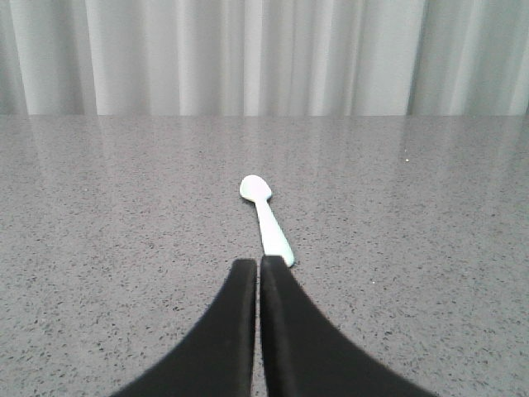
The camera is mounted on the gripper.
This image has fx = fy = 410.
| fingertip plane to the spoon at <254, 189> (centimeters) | 29 |
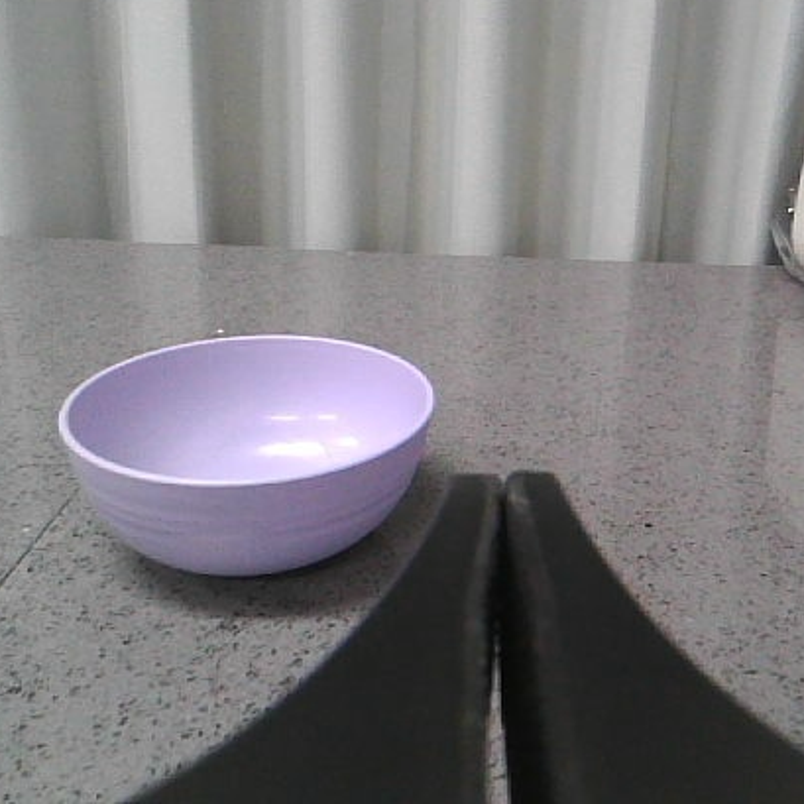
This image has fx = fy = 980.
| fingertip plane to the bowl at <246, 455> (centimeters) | 26 |
